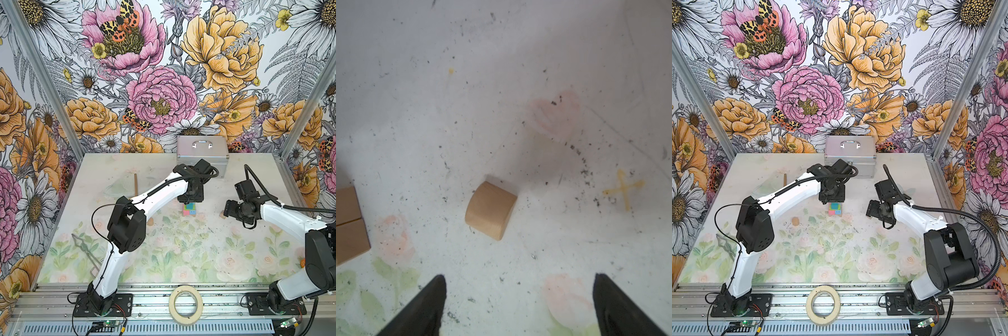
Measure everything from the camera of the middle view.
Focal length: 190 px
### How far is the half-round block seen at (491, 210) from me, looking through this camera? Roughly is fine.
Approx. 133 millimeters

### In the gripper's frame, what is the left/right and up/down move toward the half-round block seen at (491, 210)? Roughly is fine.
19 millimeters left and 9 millimeters up

